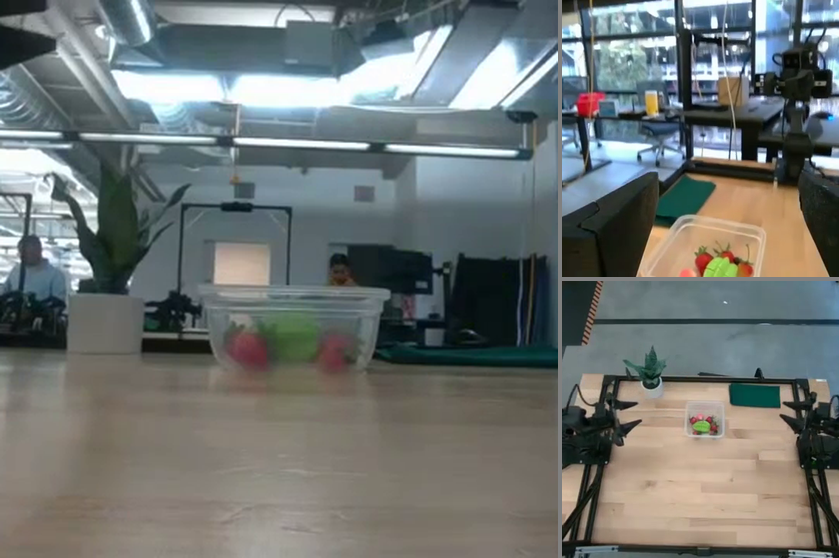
**Question:** Can you tell how far the surface at (587,208) is from the camera? Report lengths in cm. Reply in plain English.
**Answer:** That's 7.3 centimeters.

**Question:** camera to the surface at (721,118) distance pls
Report lengths in cm. Reply in plain English.
**Answer:** Around 112.3 centimeters.

**Question:** Give me the depth of the surface at (821,76). Report lengths in cm. Reply in plain English.
**Answer:** Estimated at 55.6 centimeters.

**Question:** At what distance from the camera does the surface at (795,34) appear? Report lengths in cm. Reply in plain English.
**Answer:** The surface at (795,34) sits about 291.7 centimeters away.

